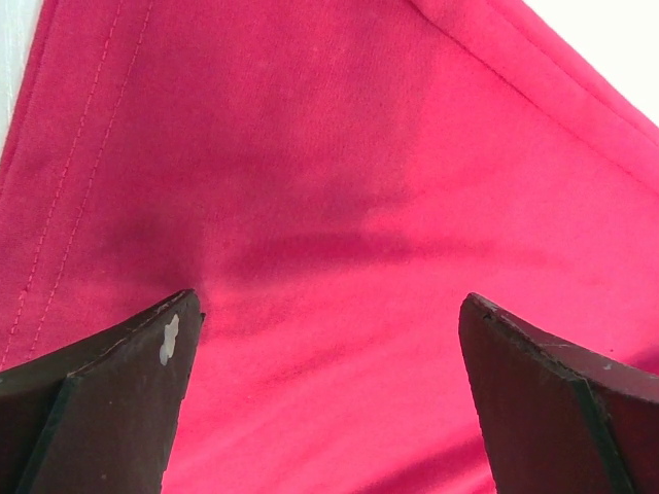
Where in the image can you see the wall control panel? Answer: not in frame
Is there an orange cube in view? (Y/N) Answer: N
